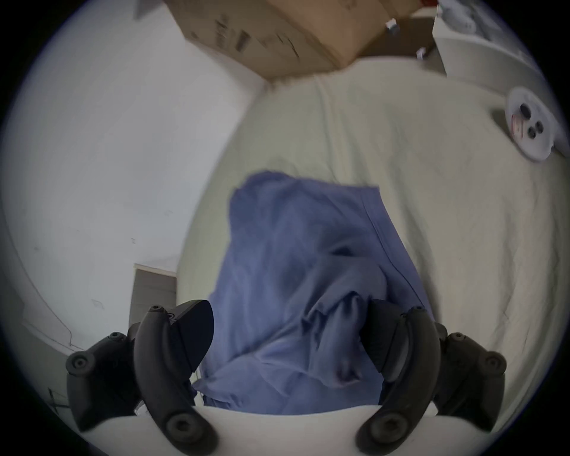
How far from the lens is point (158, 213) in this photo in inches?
34.32

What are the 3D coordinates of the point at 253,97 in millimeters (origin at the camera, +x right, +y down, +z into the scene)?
(-159, -657, 676)

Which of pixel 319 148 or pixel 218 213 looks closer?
pixel 319 148

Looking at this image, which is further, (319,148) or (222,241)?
(222,241)

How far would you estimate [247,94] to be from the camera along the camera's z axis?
657 millimetres

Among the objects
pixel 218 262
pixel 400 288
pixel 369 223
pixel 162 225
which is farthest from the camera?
pixel 162 225

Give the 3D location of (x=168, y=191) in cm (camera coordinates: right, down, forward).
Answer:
(-67.9, -21.5, 81.7)

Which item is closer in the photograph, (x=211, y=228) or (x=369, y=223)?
(x=369, y=223)

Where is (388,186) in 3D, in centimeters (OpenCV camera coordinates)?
(10.5, -4.2, 14.7)

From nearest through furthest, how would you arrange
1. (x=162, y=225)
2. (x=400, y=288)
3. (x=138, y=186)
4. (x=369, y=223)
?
(x=400, y=288) < (x=369, y=223) < (x=138, y=186) < (x=162, y=225)

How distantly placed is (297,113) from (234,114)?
22.87 inches

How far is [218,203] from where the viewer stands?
21.74 inches

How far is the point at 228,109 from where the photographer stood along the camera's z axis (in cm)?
67.8

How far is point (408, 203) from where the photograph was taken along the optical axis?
0.13 metres

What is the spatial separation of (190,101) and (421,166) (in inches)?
36.07

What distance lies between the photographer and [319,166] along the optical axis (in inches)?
8.91

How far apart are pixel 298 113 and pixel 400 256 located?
0.34 m

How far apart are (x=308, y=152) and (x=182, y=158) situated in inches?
31.51

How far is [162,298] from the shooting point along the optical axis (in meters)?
0.96

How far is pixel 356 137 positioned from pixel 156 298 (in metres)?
1.42

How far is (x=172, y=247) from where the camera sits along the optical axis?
1.06 metres

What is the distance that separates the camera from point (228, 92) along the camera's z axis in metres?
0.61

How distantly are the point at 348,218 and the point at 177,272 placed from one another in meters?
1.41
